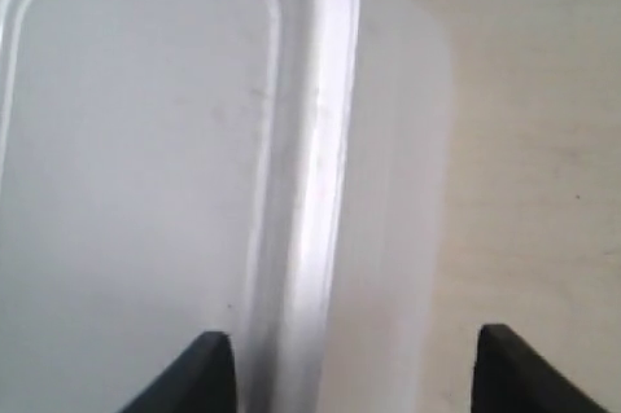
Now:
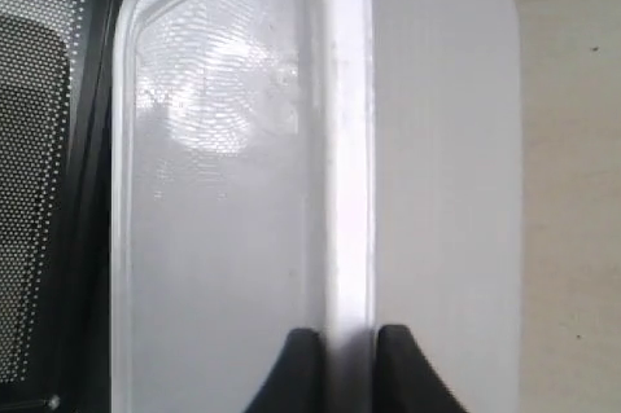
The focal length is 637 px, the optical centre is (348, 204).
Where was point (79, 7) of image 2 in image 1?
out of view
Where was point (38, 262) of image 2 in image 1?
out of view
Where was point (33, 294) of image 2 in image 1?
out of view
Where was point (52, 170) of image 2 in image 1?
out of view
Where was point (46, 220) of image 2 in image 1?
out of view
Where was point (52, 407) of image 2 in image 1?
out of view
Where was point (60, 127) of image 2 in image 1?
out of view
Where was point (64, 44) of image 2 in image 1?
out of view
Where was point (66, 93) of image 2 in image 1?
out of view
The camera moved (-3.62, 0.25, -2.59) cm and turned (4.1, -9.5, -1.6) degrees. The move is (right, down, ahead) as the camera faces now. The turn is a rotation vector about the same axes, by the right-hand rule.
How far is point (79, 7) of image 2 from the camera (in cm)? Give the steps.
Match in image 1: out of view, so can't triangulate
Depth by eye ≈ 31.2 cm
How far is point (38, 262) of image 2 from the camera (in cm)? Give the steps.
Match in image 1: out of view, so can't triangulate
Depth by eye ≈ 31.7 cm
